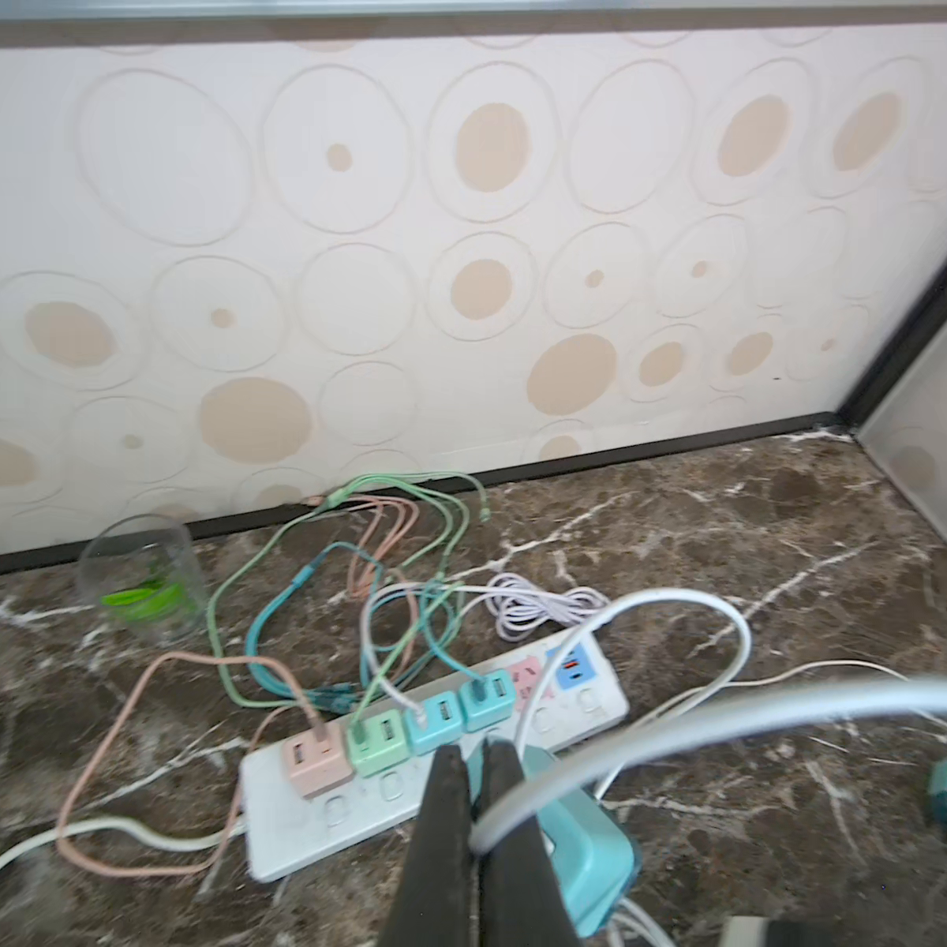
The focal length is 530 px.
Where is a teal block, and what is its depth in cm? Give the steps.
Pixel: (444, 715)
Edge pixels: (407, 733), (462, 712)
Size in the image = √((462 − 407)² + (733 − 712)²) = 59 px
Real size ≈ 4.1 cm
Depth = focal length × real size / size in the image = 530 × 4.1 / 59 = 36.8 cm
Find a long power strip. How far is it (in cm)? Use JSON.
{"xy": [297, 830], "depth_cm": 37.3}
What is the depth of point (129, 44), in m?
0.303
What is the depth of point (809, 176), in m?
0.478
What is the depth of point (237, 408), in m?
0.506
